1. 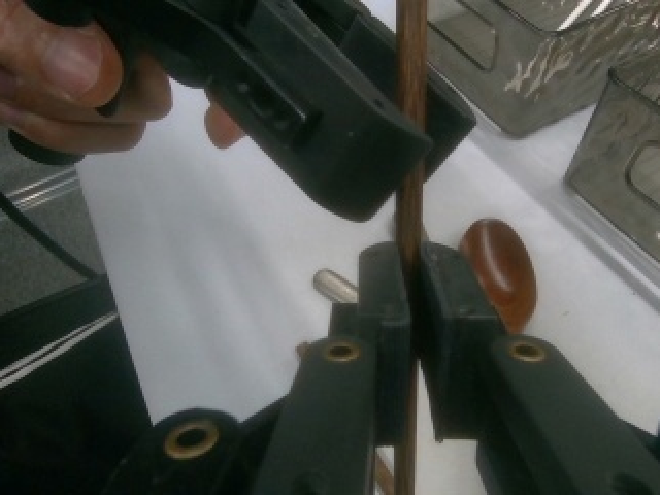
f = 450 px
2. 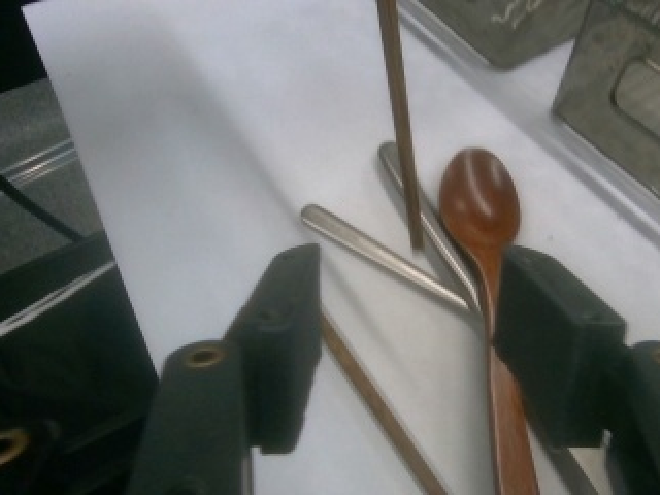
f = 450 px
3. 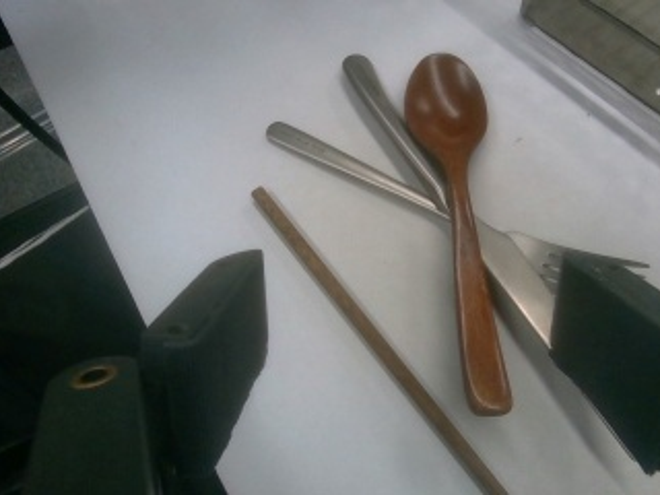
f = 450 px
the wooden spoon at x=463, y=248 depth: 7.2 inches
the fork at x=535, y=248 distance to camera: 7.6 inches
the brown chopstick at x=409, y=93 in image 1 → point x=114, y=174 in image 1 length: 10.7 inches
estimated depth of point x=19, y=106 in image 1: 6.3 inches
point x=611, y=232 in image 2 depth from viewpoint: 8.6 inches
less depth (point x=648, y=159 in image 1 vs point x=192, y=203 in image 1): Point x=648, y=159 in image 1
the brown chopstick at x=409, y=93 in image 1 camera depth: 3.5 inches
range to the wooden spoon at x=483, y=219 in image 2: 8.3 inches
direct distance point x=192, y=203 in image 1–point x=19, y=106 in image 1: 5.2 inches
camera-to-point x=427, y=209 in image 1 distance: 10.5 inches
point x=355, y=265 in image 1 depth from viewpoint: 9.9 inches
